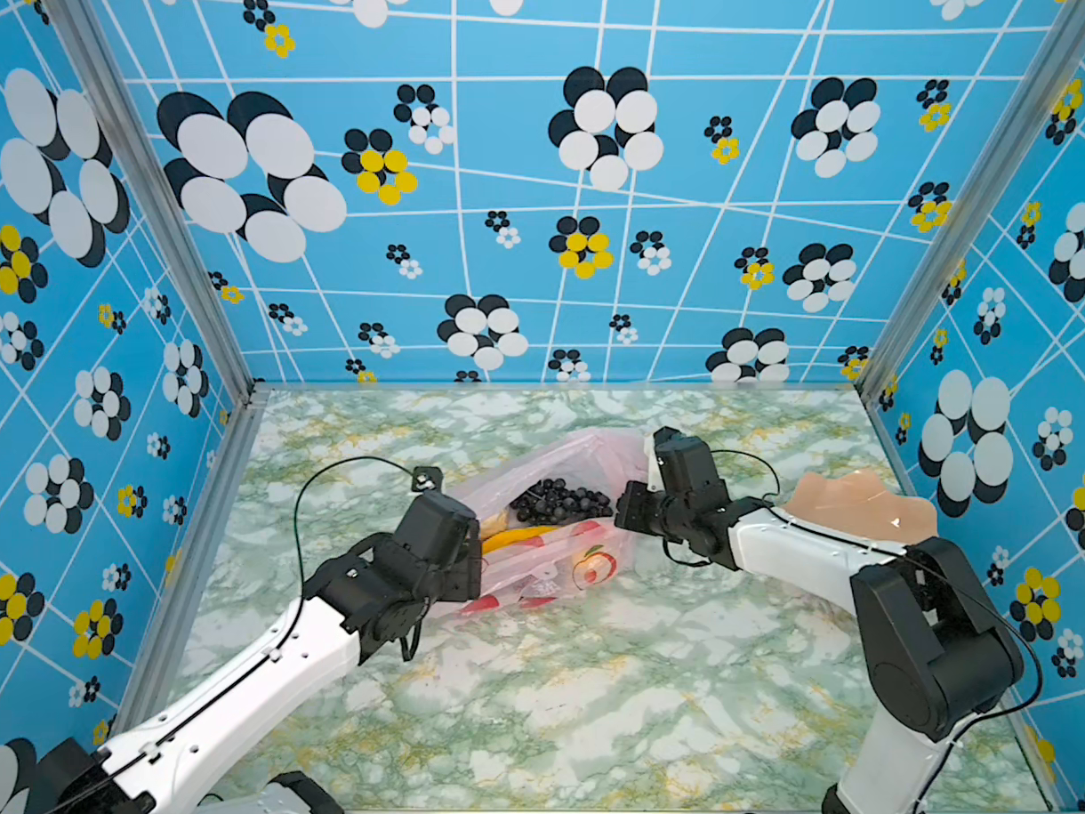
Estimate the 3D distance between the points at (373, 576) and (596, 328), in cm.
74.2
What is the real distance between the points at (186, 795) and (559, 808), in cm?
49.6
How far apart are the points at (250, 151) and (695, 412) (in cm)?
82.9
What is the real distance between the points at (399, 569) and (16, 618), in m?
0.47
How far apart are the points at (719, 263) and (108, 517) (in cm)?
98.4
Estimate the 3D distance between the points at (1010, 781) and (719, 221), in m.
0.84
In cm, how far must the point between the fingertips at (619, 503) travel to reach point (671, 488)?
19.2
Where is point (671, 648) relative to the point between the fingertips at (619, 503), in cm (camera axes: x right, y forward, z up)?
6.2, -6.1, -19.5
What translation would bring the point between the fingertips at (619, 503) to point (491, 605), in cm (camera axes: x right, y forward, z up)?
-18.8, -7.9, -13.2
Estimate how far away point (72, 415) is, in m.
0.81
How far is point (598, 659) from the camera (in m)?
0.90
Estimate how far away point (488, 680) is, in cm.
88.4
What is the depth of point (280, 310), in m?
1.14
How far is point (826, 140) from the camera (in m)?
0.91
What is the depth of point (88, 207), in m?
0.83
